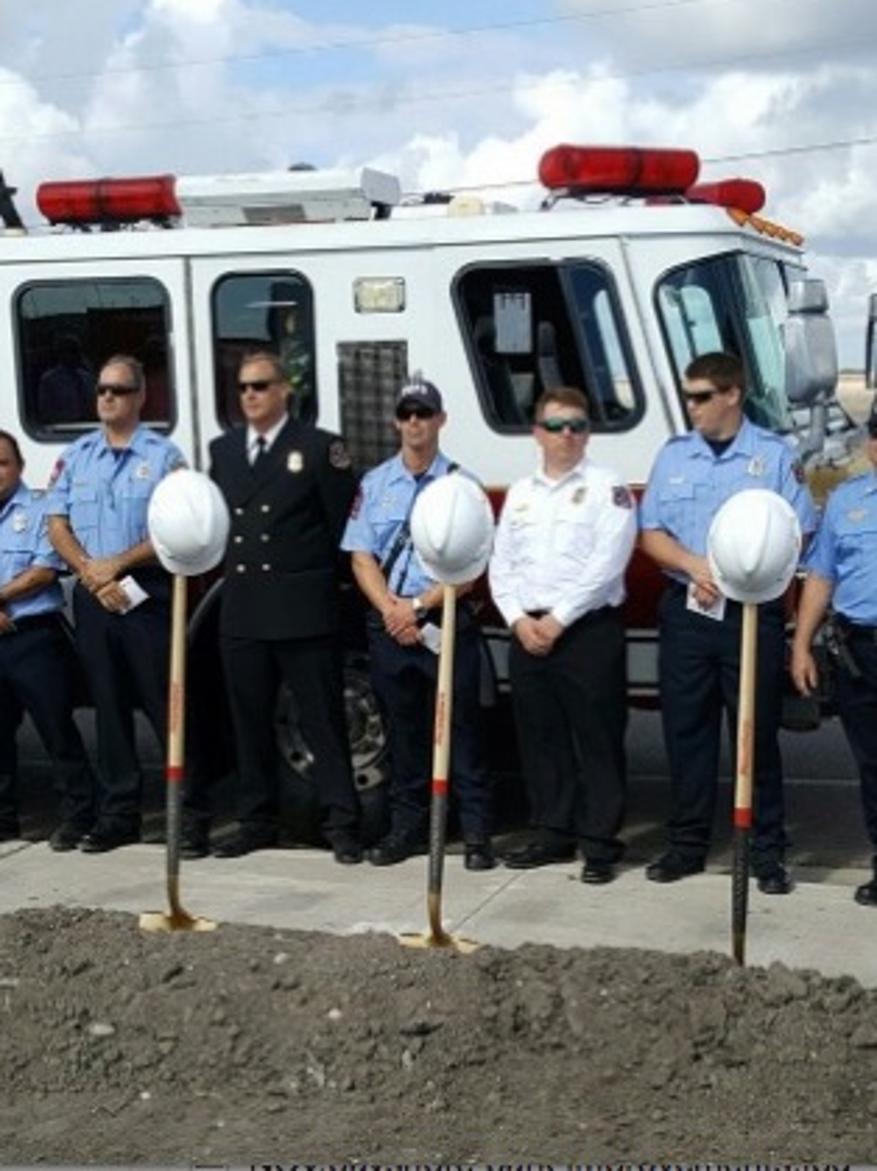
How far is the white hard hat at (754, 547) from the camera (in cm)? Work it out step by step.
Opposite edges: (756, 488), (756, 605)
Physical size: about 35.0 cm
Size in pixels = 605 - 488 = 117 px
Focal length: about 2040 px
Distance = focal length * physical size / size in pixels = 2040 * 35.0 / 117 = 610.3 cm
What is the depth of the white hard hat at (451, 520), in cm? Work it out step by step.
Opposite edges: (454, 469), (454, 586)
Physical size: about 37.0 cm
Size in pixels = 586 - 469 = 117 px
Distance = focal length * physical size / size in pixels = 2040 * 37.0 / 117 = 645.1 cm
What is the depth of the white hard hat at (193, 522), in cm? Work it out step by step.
Opposite edges: (187, 468), (187, 577)
Physical size: about 35.7 cm
Size in pixels = 577 - 468 = 109 px
Distance = focal length * physical size / size in pixels = 2040 * 35.7 / 109 = 668.1 cm
